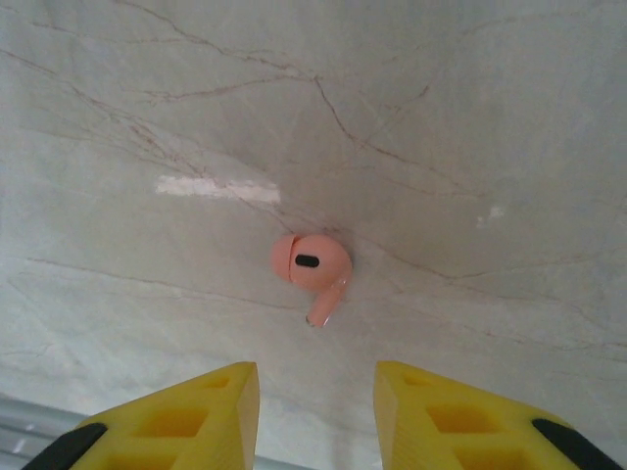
### Tell me whether the pink earbud @ column 312, row 261 is above or below the gripper axis in the wrist view, and how far. [mm] No need to be exact. Answer in a sentence.
In the gripper's frame, the pink earbud @ column 312, row 261 sits relative to its pointing line, up or down, at 19 millimeters up.

### fingertips to the pink earbud @ column 312, row 261, forward component along the gripper's axis only, in mm? No need to be exact. Answer in a sentence.
The axial distance from the jaws to the pink earbud @ column 312, row 261 is 24 millimeters.

